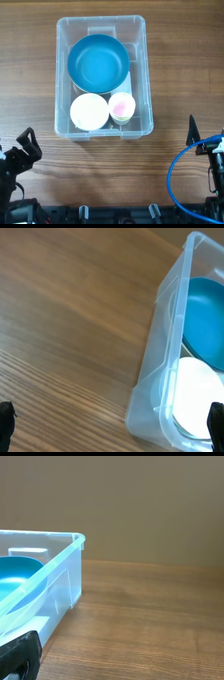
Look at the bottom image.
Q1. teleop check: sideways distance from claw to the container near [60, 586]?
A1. Looks like 14.6 centimeters to the left.

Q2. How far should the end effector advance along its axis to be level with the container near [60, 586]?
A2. It's 23.3 centimeters.

